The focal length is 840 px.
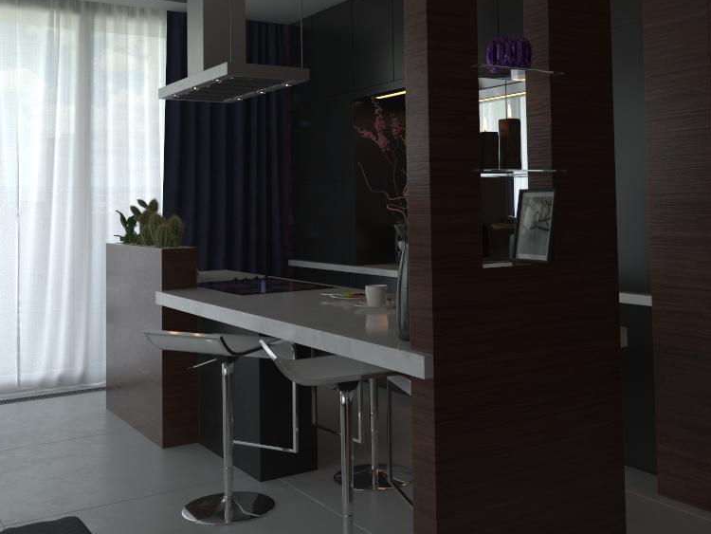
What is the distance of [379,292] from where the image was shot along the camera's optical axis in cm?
326

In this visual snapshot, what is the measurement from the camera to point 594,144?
2541 millimetres

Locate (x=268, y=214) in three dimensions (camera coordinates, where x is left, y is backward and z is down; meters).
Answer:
(0.65, -6.38, -0.40)

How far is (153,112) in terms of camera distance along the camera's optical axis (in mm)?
5864

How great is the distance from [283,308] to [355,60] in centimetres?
260

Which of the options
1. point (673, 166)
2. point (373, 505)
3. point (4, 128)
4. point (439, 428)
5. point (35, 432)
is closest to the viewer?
point (439, 428)

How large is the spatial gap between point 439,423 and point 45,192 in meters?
4.04

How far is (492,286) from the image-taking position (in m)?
2.36

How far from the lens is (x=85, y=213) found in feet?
18.6

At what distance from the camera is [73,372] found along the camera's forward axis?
5.72 m

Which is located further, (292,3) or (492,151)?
(292,3)

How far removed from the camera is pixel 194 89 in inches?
177

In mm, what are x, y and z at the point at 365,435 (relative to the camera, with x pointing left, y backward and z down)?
(-54, -4357, 841)

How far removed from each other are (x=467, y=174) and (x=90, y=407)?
141 inches

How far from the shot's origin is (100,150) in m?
5.71

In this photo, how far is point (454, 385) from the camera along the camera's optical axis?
7.56 ft

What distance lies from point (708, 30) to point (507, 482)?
1.81 meters

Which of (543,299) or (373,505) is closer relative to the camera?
(543,299)

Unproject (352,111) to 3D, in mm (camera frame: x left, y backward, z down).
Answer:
(24, -5513, -1033)

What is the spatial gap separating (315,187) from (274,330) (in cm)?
308

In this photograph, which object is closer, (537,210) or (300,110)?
(537,210)

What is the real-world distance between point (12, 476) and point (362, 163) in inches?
109

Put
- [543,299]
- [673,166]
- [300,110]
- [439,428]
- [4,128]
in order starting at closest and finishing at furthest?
[439,428], [543,299], [673,166], [4,128], [300,110]
